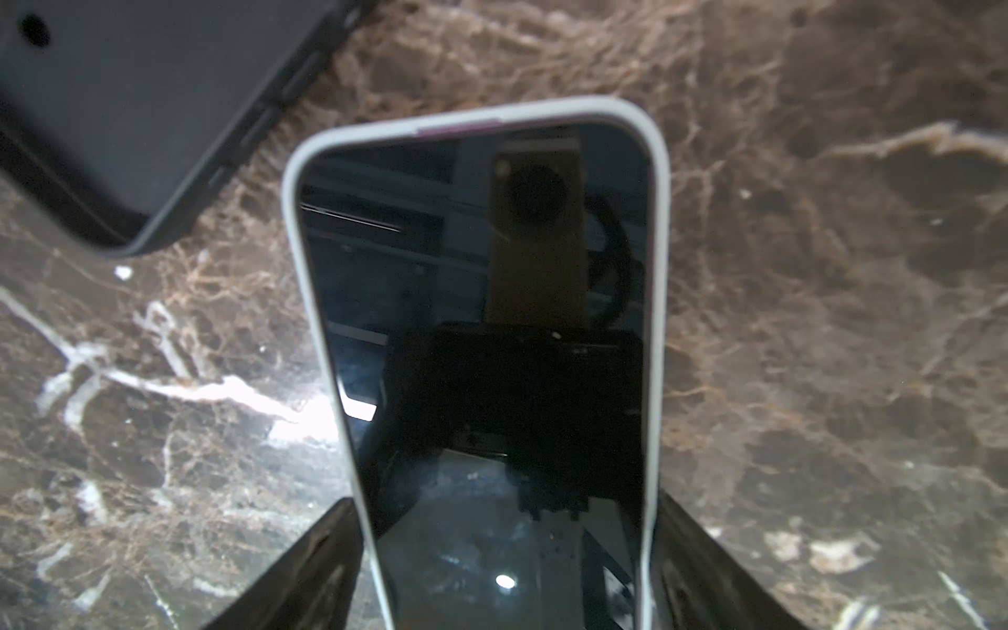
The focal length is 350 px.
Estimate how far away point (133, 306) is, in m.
0.091
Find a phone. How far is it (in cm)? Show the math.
Position in the image: (478, 228)
Edge pixels: (322, 363), (662, 363)
Span in the image = 662 − 322 = 340 px
Physical span ≈ 8.1 cm
Depth = focal length × physical span / span in the image = 350 × 8.1 / 340 = 8.3 cm
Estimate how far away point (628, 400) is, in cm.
8.0
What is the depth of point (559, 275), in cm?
7.8
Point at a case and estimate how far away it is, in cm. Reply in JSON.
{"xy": [145, 93], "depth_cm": 7.3}
